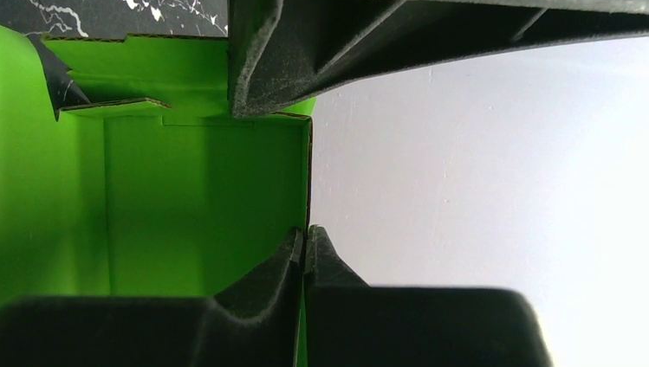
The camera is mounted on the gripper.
1. Which of these is closer to the viewer: the point at [296, 111] or the point at [601, 325]?
point at [296, 111]
2. I need to know: is the point at [218, 222] over 30 centimetres from the camera?
No
3. How distant is the point at [257, 15] from the point at [218, 222] in centimeters? Digits only.
9.9
4. Compared to the point at [454, 38], how much farther from the lens is the point at [562, 313] in centimeters? Digits only.
53.9
5. At what distance from the camera does the point at [257, 15] appear in centimeters? Digits only.
6.1
6. Depth to the point at [600, 203], please. Measure in centimeters. Digits only.
61.3
